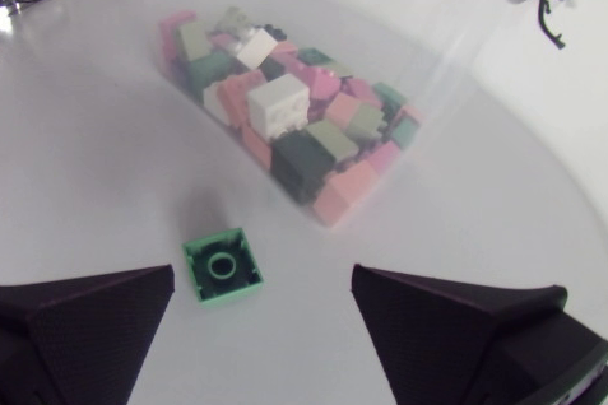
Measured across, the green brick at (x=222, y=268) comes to 0.03 metres.
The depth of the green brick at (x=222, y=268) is 0.14 metres.
